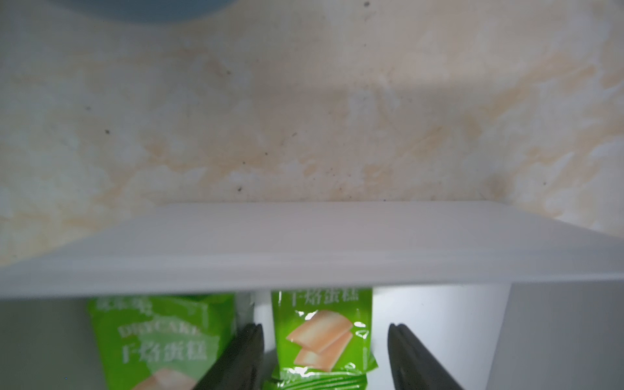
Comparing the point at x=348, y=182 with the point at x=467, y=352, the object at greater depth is the point at x=467, y=352.
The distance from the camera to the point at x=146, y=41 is 75 mm.
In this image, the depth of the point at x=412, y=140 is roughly 89 mm.
